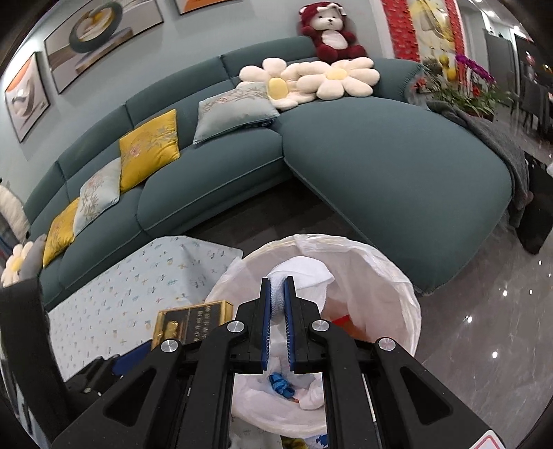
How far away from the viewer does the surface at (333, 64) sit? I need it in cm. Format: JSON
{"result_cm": 107.7}
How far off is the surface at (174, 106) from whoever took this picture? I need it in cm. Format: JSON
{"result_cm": 106.0}
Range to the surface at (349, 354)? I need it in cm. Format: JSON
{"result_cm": 6.1}
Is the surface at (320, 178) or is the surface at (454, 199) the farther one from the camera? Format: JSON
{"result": "surface at (320, 178)"}
